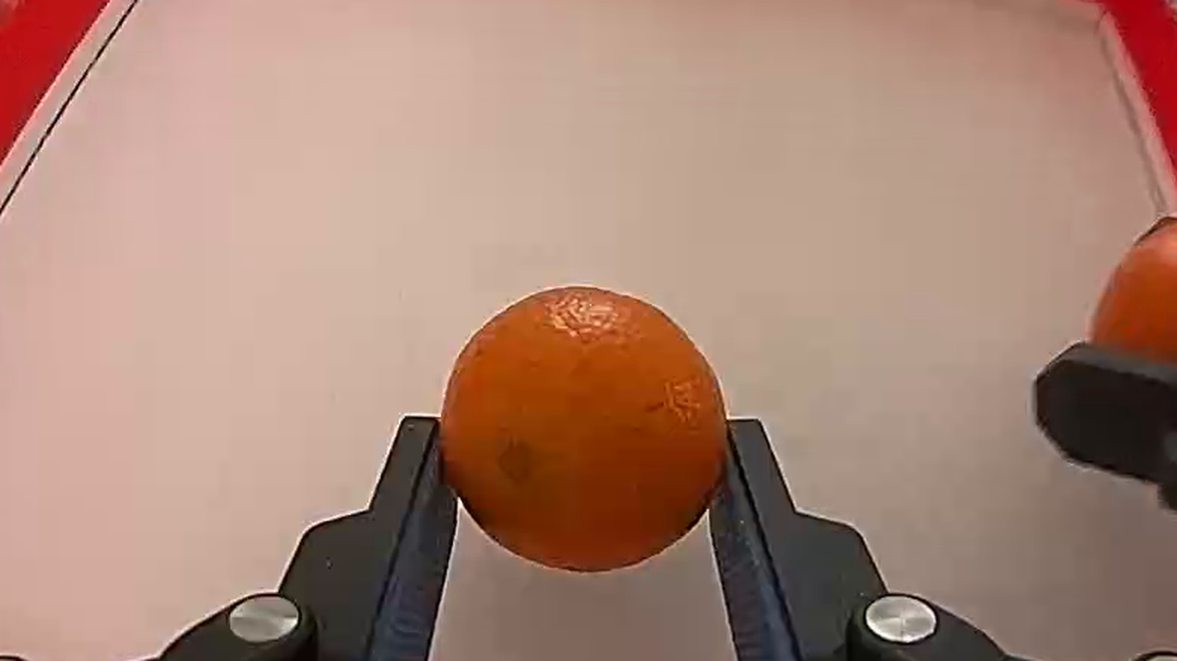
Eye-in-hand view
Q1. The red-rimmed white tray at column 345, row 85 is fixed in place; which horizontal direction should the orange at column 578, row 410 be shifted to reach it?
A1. left

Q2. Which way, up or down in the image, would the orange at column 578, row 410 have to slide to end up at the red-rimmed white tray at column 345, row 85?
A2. up

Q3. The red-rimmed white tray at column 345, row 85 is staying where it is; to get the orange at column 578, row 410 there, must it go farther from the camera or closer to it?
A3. farther

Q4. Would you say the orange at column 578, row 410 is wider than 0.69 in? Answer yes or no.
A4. Yes.

